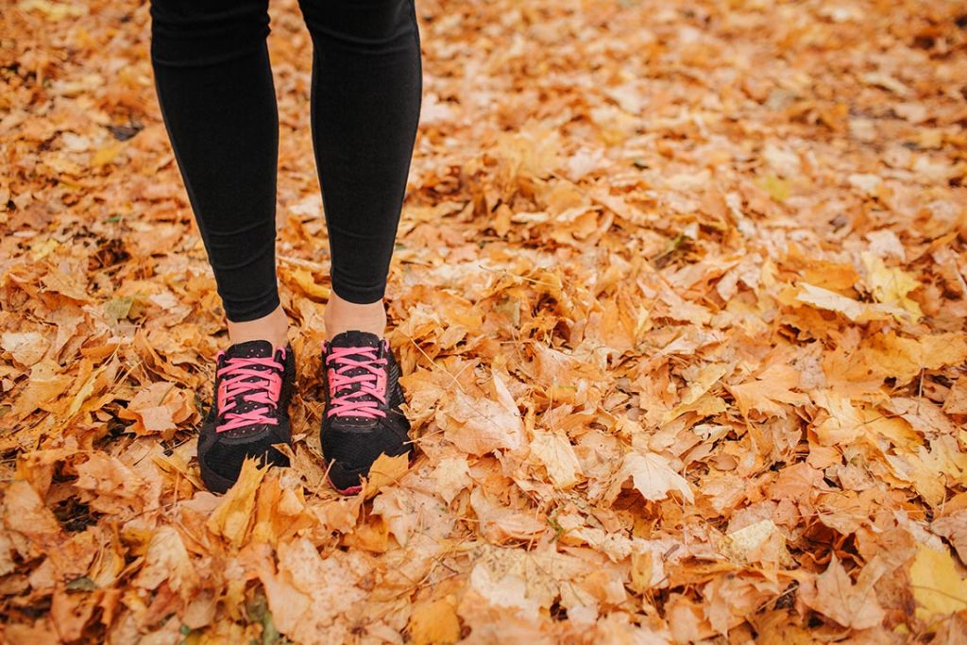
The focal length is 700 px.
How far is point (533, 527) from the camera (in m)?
0.669
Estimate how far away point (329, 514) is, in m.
0.658
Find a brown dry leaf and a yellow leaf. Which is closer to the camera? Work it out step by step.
Brown dry leaf: at (649, 478), depth: about 69.2 cm
Yellow leaf: at (846, 305), depth: about 90.0 cm
Comparison: 69.2 < 90.0
Closer to the camera: brown dry leaf
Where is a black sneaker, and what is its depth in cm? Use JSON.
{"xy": [360, 408], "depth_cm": 71.8}
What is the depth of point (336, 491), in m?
0.712
